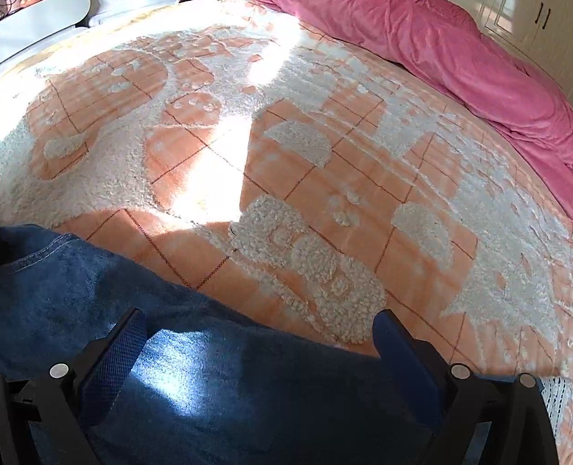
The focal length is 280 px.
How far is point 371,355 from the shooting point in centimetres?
13.8

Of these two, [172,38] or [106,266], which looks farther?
[172,38]

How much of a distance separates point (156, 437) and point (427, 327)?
160mm

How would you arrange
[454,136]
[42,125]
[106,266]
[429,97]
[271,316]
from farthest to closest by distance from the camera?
[429,97]
[454,136]
[42,125]
[271,316]
[106,266]

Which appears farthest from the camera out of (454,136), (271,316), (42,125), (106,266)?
(454,136)

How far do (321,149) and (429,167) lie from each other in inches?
4.43

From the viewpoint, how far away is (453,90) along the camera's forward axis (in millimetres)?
398

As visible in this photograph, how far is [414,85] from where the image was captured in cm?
38.0

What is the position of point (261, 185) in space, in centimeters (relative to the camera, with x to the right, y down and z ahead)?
(-1.7, -3.2, 19.0)

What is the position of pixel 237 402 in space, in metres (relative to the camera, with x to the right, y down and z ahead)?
(-0.019, 0.071, 0.100)

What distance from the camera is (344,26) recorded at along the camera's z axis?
1.436 ft

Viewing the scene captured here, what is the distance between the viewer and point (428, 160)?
0.252 metres

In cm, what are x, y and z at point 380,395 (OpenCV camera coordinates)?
(4.6, 7.6, 11.0)

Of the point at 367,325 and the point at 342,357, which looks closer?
the point at 342,357

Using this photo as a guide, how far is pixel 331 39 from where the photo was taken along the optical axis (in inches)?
14.51

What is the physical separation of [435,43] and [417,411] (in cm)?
56.1

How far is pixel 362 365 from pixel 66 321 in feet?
0.467

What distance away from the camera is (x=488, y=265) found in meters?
0.190

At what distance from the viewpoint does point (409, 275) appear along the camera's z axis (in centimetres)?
17.1

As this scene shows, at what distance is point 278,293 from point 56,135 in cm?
24.4

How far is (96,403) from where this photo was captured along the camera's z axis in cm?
5.6

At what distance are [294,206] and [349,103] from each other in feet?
0.563

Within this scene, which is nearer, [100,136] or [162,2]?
[100,136]
